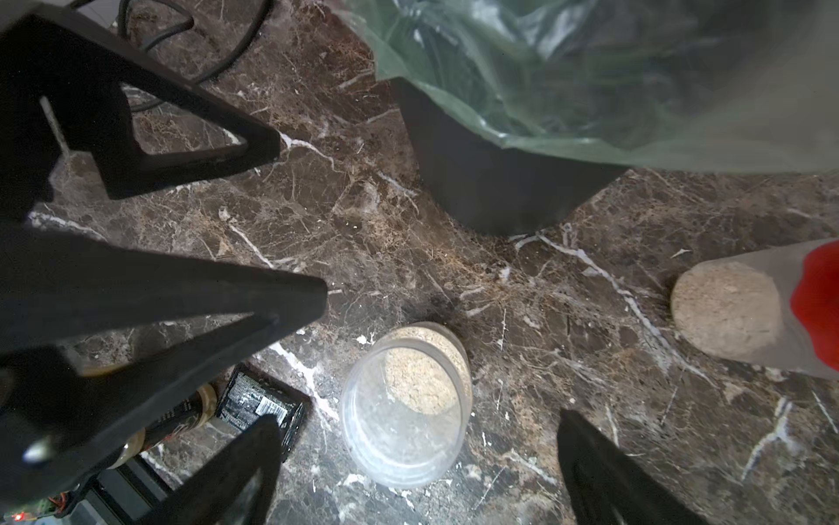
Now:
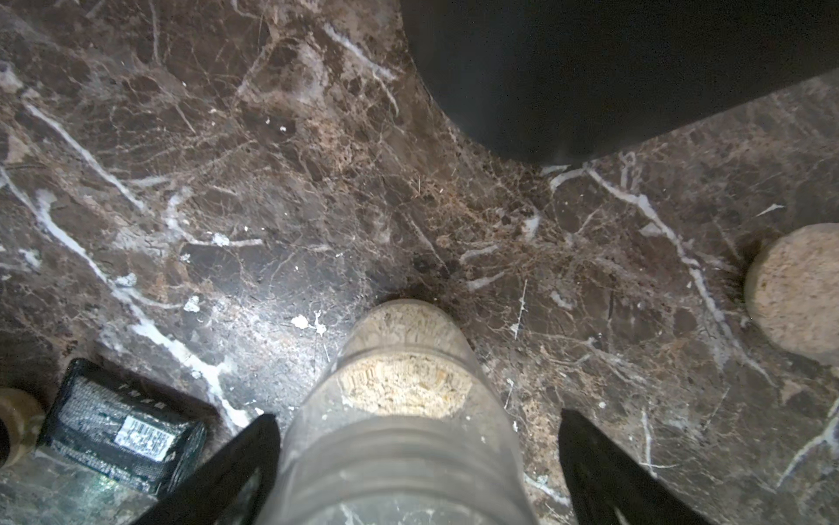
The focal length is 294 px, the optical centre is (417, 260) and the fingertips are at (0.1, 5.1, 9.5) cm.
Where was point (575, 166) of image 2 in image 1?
[530, 234]
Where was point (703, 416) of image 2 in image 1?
[659, 412]
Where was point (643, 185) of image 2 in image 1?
[579, 243]
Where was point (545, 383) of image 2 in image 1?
[526, 383]
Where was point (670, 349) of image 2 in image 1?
[620, 357]
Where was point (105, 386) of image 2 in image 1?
[252, 378]
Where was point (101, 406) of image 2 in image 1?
[250, 389]
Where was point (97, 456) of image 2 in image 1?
[245, 421]
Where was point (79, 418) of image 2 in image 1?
[238, 396]
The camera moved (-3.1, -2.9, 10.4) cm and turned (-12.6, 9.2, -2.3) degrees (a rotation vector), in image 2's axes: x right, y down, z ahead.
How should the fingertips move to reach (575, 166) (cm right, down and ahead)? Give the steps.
Match in image 1: (530, 234)
Lens distortion: small
Without the rotation = (530, 234) rotated by (12.6, -9.2, 2.3) degrees = (484, 173)
Disparity in x = 484 - 575 = -91 px
Pixels from centre = 484 - 417 = 67 px
Depth = (focal length * move right - pixels from centre * move ahead) / disparity = (294 * (-3.1) - 67 * 10.4) / (-91) = (-911.4 - 696.8) / (-91) = -1608.2 / (-91) = 17.7 cm
Right of the camera ~ 9.5 cm
Down from the camera ~ -5.3 cm
Offset = (right, down, depth) - fingertips = (9.5, -5.3, 17.7) - (0.1, 5.1, 9.5) = (9.4, -10.4, 8.2) cm
Would the fingertips close on that exact spot? no
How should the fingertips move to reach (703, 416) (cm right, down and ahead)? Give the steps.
Match in image 1: (659, 412)
Lens distortion: small
Without the rotation = (659, 412) rotated by (12.6, -9.2, 2.3) degrees = (570, 334)
Disparity in x = 570 - 703 = -133 px
Pixels from centre = 570 - 417 = 153 px
Depth = (focal length * move right - pixels from centre * move ahead) / disparity = (294 * (-3.1) - 153 * 10.4) / (-133) = (-911.4 - 1591.2) / (-133) = -2502.6 / (-133) = 18.8 cm
Right of the camera ~ 18.4 cm
Down from the camera ~ 9.3 cm
Offset = (right, down, depth) - fingertips = (18.4, 9.3, 18.8) - (0.1, 5.1, 9.5) = (18.3, 4.2, 9.3) cm
Would the fingertips close on that exact spot? no
